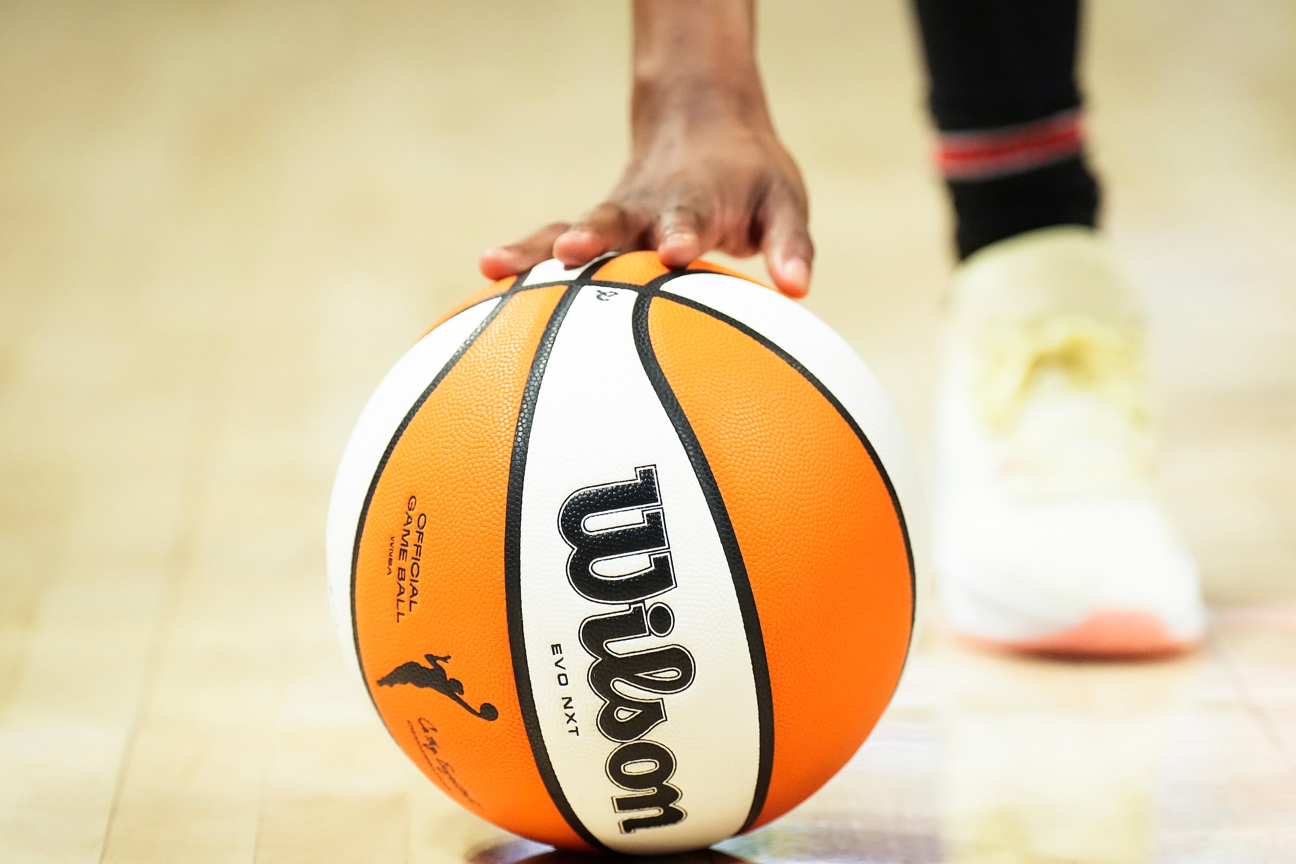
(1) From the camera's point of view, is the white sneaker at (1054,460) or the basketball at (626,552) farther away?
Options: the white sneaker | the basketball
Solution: the white sneaker
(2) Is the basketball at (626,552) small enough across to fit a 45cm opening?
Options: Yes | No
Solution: Yes
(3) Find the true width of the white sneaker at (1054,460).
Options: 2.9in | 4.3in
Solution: 4.3in
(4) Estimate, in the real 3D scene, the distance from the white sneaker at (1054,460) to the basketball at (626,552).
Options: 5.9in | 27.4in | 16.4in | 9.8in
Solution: 16.4in
